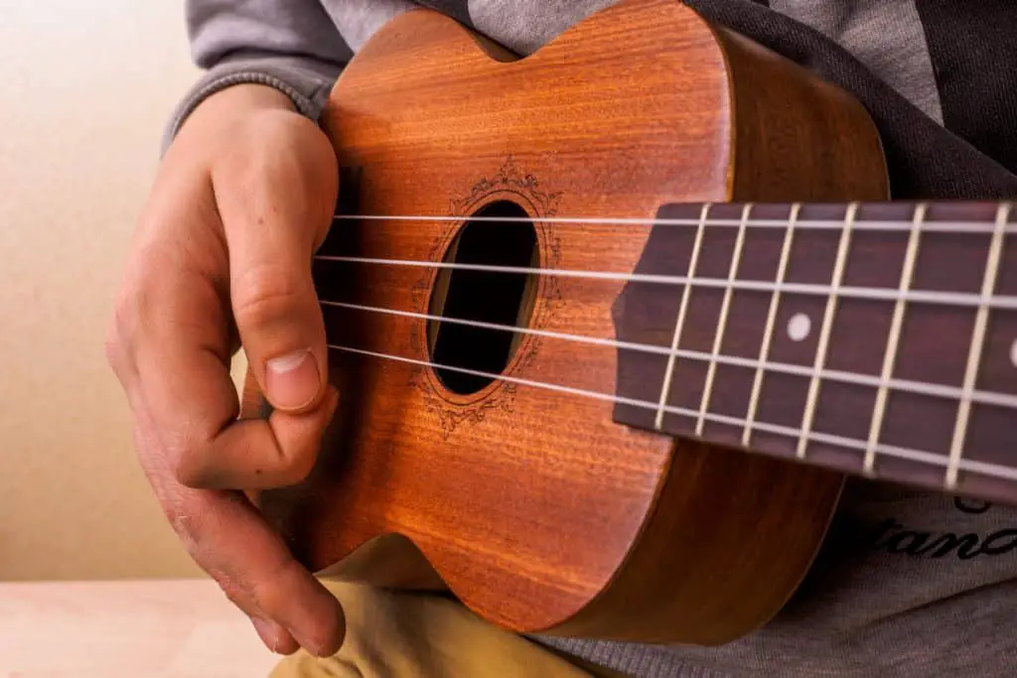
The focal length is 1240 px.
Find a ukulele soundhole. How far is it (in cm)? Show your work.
Pixel: (482, 296)
Edge pixels: (456, 391), (508, 203)
Span in pixels = √((508 − 456)² + (391 − 203)²) = 195 px
Real span ≈ 5.0 cm
Depth = focal length × real span ÷ span in pixels = 1240 × 5.0 ÷ 195 = 31.8 cm
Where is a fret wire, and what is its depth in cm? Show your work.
Pixel: (976, 347)
Edge pixels: (949, 490), (1005, 203)
Span in pixels = √((1005 − 949)² + (490 − 203)²) = 292 px
Real span ≈ 4.8 cm
Depth = focal length × real span ÷ span in pixels = 1240 × 4.8 ÷ 292 = 20.4 cm
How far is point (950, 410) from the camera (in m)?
0.21
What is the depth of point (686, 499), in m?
0.24
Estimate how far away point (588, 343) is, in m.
0.26
